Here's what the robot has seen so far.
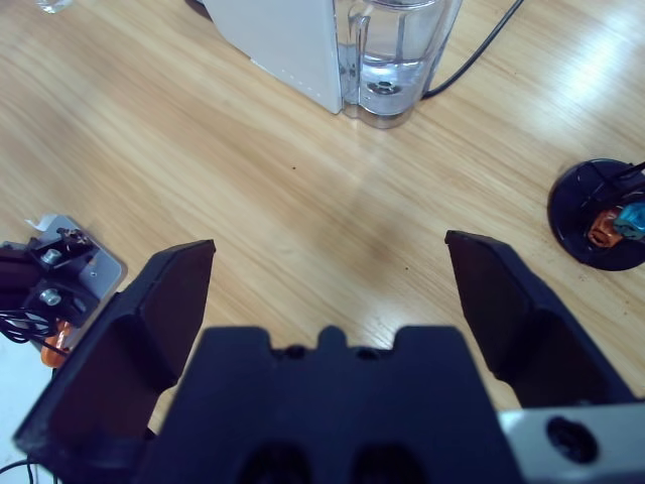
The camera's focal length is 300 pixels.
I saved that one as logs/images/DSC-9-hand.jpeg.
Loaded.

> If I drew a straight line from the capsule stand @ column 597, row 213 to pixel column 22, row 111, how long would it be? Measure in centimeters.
67.1
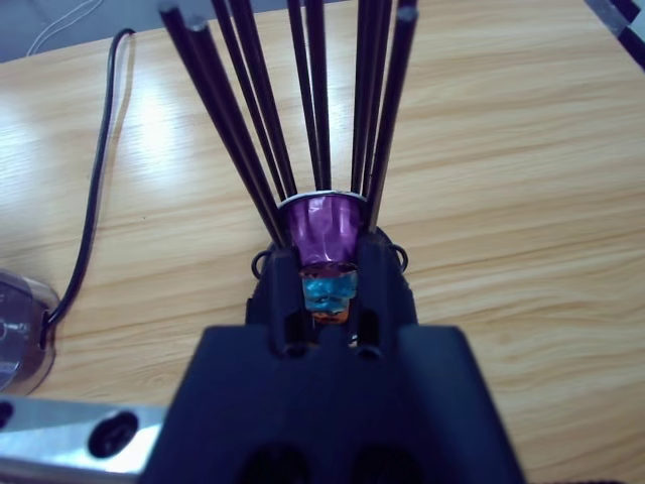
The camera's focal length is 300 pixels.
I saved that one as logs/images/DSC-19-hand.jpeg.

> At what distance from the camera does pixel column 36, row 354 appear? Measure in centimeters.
20.9
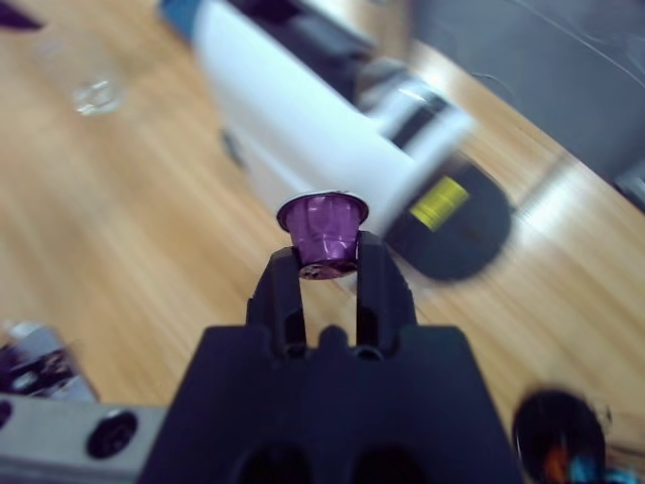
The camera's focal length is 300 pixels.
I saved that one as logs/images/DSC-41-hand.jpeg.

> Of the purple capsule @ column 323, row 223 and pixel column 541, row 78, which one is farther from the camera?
pixel column 541, row 78
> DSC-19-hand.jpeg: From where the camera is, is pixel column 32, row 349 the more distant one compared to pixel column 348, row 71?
No.
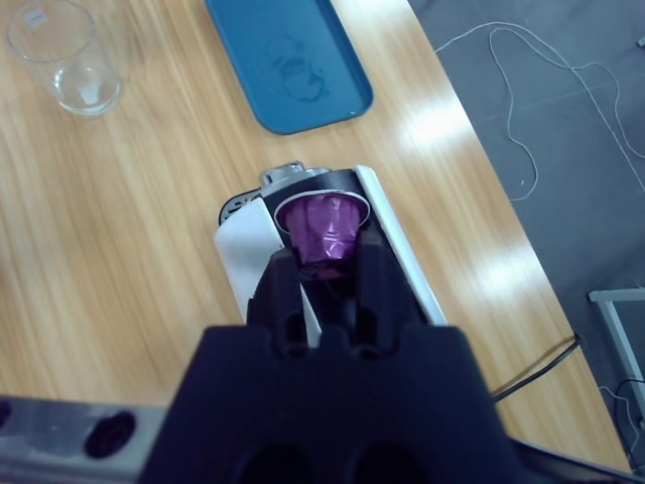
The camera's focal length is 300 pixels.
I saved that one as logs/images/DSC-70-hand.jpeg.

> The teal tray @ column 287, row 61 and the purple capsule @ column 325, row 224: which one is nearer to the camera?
purple capsule
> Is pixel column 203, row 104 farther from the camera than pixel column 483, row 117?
No.
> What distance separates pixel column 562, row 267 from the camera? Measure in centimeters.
144.5
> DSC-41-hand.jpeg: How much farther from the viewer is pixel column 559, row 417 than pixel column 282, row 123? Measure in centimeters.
11.4
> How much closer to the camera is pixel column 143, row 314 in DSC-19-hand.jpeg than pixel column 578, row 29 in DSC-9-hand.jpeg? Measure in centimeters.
8.4
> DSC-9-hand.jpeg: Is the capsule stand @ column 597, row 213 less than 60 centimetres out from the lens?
Yes.
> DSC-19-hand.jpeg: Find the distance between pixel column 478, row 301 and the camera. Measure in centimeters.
23.1
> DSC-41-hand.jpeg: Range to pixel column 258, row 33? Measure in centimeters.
19.9
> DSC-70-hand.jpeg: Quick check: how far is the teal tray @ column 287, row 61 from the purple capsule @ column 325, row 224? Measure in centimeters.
38.4
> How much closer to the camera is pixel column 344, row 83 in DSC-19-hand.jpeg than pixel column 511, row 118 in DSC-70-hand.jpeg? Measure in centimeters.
123.8
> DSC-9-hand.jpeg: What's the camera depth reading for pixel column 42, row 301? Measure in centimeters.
28.8
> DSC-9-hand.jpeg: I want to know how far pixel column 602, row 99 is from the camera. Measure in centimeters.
30.6
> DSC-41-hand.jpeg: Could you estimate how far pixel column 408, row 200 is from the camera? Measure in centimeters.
21.8
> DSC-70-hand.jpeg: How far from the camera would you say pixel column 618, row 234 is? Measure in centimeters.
159.7
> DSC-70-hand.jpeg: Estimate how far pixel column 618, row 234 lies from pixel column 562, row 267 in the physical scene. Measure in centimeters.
49.5
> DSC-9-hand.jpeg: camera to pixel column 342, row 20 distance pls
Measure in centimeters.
21.3
